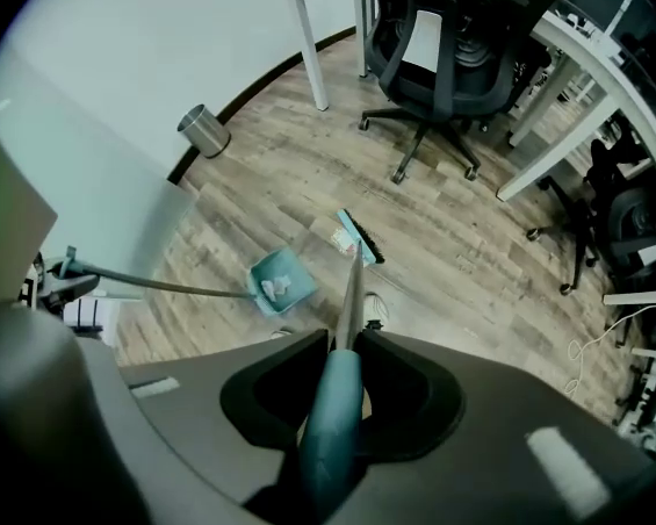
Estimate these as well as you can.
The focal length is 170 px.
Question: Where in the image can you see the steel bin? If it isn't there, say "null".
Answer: <207, 129>

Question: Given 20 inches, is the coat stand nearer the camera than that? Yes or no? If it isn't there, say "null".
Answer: null

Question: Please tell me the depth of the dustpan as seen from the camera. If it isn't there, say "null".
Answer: about 30.0 inches

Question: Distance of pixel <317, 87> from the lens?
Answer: about 27.3 inches

